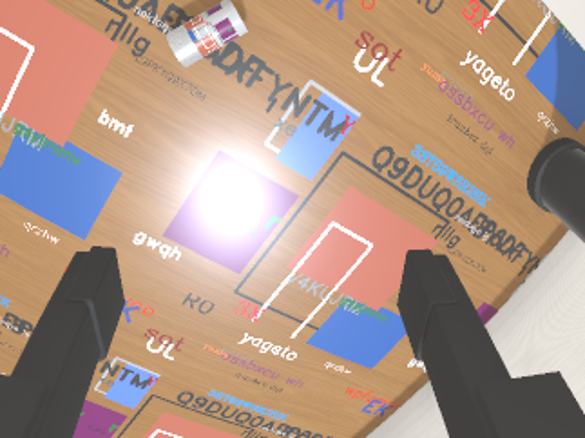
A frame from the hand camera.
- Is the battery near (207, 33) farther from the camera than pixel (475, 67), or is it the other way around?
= pixel (475, 67)
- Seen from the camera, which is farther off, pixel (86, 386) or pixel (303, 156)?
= pixel (303, 156)
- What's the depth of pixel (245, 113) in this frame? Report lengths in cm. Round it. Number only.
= 44
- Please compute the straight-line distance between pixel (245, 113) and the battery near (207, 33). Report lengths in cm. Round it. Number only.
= 9
